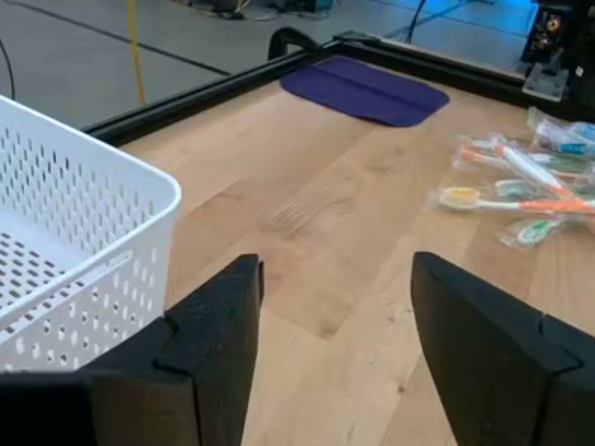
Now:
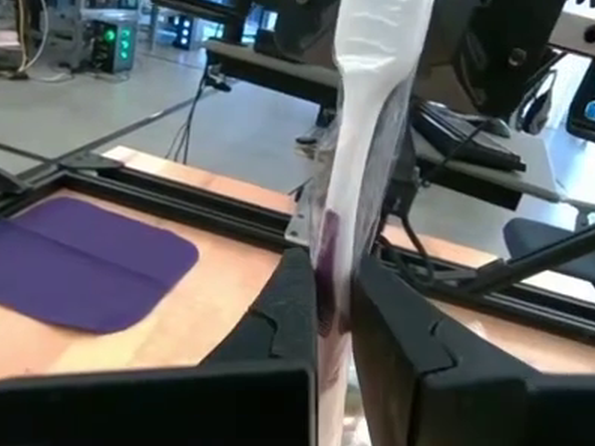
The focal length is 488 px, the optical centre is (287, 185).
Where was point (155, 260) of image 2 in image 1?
[419, 97]
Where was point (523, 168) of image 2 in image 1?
out of view
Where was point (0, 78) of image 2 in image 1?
[221, 19]
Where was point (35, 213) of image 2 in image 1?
[327, 64]
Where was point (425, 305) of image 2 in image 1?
on the gripper
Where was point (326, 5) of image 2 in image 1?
out of view
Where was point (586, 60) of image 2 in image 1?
out of view
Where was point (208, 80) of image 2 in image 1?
out of view
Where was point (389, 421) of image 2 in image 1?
on the gripper
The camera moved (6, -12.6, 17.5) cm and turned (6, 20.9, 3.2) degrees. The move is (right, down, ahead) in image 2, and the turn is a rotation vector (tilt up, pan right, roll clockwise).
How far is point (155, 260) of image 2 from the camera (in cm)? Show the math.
Same point in image 1: (419, 97)
Lens distortion: small
With the camera's turn undone = (419, 97) rotated by (-6, -20.9, -3.2) degrees = (234, 149)
Shift in y = 149 - 260 = -111 px
Pixels from centre = 149 - 185 = -36 px
Depth = (focal length * move down - pixels from centre * move ahead) / shift = (488 * (-12.6) - (-36) * 17.5) / (-111) = (-6148.8 - (-630)) / (-111) = -5518.8 / (-111) = 49.7 cm
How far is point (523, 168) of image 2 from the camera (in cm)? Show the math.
Same point in image 1: out of view, so can't triangulate
Depth by eye ~ 92.0 cm
